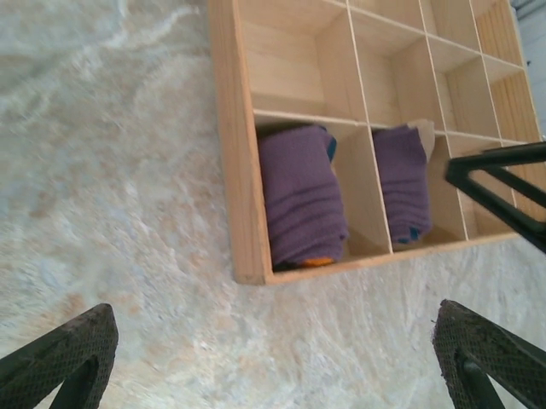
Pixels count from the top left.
Depth estimate for point (449, 118), please.
1: 32.6 in
2: 8.3 in
3: 64.6 in
4: 16.5 in

4

Is it more than 4.2 in from the camera to point (137, 342)?
1: Yes
2: No

1

closer to camera: point (519, 57) or point (321, 22)?
1: point (321, 22)
2: point (519, 57)

1

Which is closer: point (433, 240), point (261, 220)?
1: point (433, 240)
2: point (261, 220)

2

What's the z-distance of point (525, 256) from the camera?
1: 18.6 in
2: 8.5 in

1

